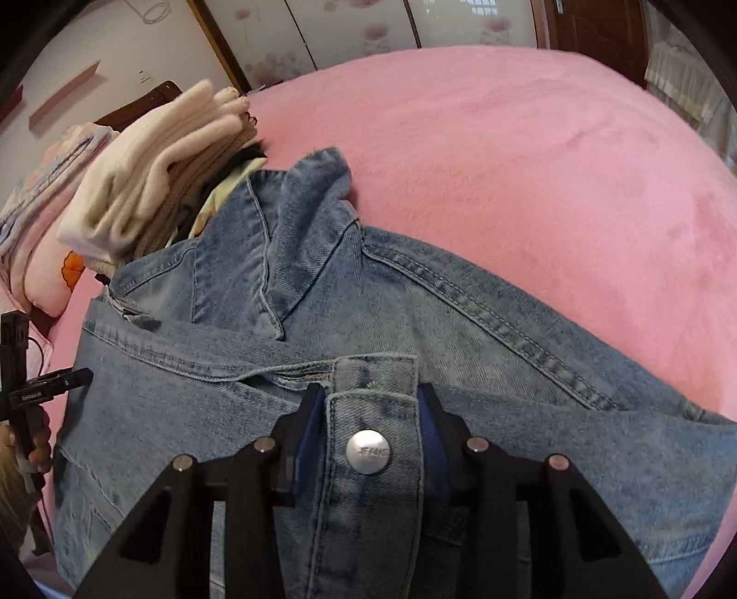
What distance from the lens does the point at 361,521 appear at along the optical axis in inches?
3.58

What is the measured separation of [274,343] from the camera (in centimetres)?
14.2

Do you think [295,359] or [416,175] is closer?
[295,359]

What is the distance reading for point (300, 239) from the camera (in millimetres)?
159

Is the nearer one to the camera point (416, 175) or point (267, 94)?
point (416, 175)

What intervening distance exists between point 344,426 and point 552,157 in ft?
0.816

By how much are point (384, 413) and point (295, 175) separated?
0.151 meters

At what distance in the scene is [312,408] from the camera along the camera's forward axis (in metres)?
0.100

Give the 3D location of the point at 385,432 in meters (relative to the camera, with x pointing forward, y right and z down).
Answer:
(0.109, 0.007, 0.047)

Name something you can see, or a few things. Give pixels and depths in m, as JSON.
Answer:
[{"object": "jacket", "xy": [461, 350], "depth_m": 0.116}]

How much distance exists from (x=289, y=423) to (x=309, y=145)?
33.1 cm

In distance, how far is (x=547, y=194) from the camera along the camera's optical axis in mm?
151

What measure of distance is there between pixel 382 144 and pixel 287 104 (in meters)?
0.483

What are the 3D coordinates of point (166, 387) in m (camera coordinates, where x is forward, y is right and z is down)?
(0.156, -0.143, 0.049)

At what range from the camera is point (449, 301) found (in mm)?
126

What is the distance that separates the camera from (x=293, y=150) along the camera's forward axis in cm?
30.5

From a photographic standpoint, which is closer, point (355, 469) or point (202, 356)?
point (355, 469)

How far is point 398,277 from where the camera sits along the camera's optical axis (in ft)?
0.454
